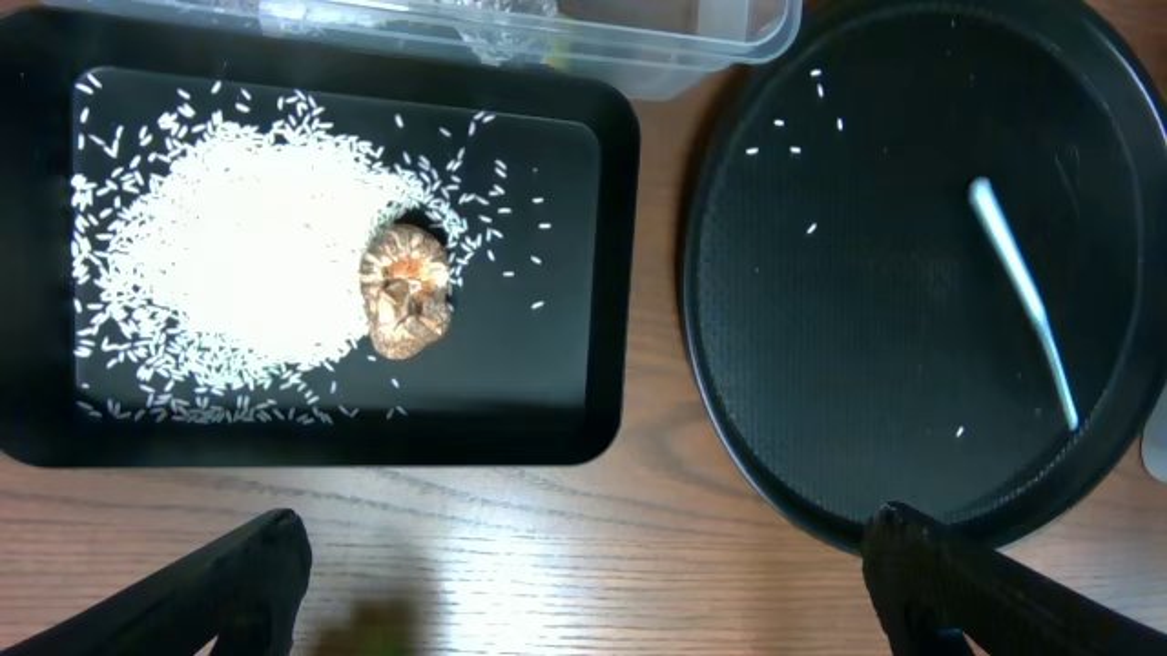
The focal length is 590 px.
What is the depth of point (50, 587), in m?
0.283
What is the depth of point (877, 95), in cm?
35.1
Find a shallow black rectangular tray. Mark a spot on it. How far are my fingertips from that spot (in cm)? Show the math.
Where the fingertips would meet: at (582, 537), depth ~ 9.5 cm
Shallow black rectangular tray: at (513, 390), depth ~ 32.3 cm
Forward = object depth - fingertip depth = 32.3 - 9.5 = 22.8 cm
Right of the fingertips ~ -4.0 cm
Down from the fingertips ~ 0.0 cm
Distance = sqrt(forward**2 + right**2 + down**2) = sqrt(22.8**2 + (-4.0)**2 + 0.0**2) = 23.1 cm
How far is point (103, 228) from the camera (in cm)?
27.3
